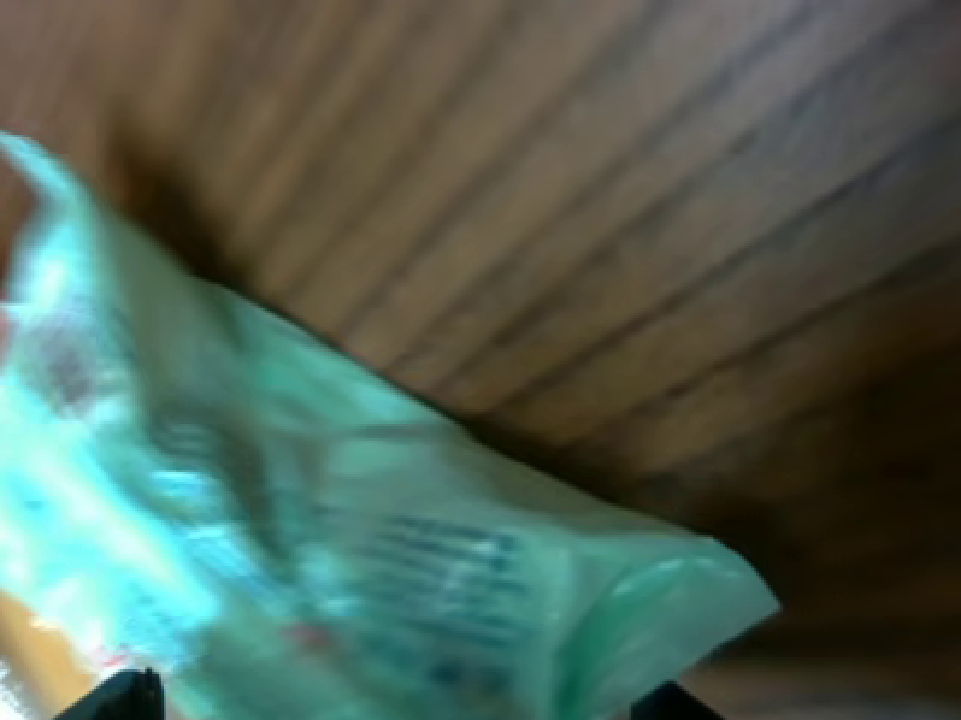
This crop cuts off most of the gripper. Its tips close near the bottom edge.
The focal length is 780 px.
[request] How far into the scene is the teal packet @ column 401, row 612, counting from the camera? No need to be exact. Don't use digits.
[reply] four inches
